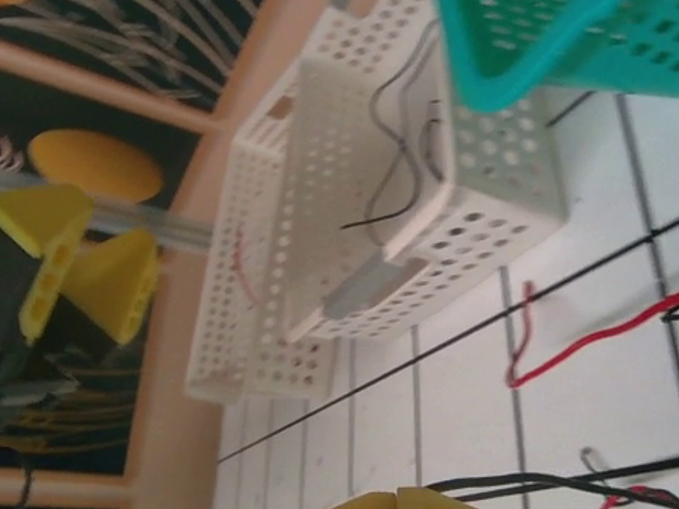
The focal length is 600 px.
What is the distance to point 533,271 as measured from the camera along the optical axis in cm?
33.1

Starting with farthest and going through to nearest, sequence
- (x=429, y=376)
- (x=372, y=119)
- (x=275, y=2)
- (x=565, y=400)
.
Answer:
1. (x=275, y=2)
2. (x=372, y=119)
3. (x=429, y=376)
4. (x=565, y=400)

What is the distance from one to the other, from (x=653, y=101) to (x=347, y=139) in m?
0.302

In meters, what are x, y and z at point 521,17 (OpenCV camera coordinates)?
(0.082, -0.106, 0.272)

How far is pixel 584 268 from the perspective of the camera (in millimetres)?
297

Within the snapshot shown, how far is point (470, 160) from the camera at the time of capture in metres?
0.293

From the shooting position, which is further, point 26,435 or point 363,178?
point 26,435

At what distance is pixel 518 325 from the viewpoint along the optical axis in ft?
1.087

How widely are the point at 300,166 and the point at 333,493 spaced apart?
0.273 m

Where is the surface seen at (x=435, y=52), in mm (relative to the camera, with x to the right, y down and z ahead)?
(79, -165, 501)

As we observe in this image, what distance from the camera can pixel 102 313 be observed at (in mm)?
335

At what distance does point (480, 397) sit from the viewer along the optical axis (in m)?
0.346

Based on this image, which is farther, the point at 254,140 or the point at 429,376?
the point at 254,140

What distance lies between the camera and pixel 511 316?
0.339 meters

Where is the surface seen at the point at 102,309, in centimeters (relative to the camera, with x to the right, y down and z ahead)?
(-12.9, 3.0, 33.5)

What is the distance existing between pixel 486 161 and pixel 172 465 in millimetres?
742

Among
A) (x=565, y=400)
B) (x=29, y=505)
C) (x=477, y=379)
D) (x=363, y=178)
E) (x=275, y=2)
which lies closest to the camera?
(x=565, y=400)

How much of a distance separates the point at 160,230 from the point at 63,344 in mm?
700

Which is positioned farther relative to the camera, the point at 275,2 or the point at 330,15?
the point at 275,2

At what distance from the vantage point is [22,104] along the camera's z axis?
806 millimetres

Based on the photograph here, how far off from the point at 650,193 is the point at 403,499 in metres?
0.240

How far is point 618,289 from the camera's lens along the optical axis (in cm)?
27.3

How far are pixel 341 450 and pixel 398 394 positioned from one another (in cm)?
9.8
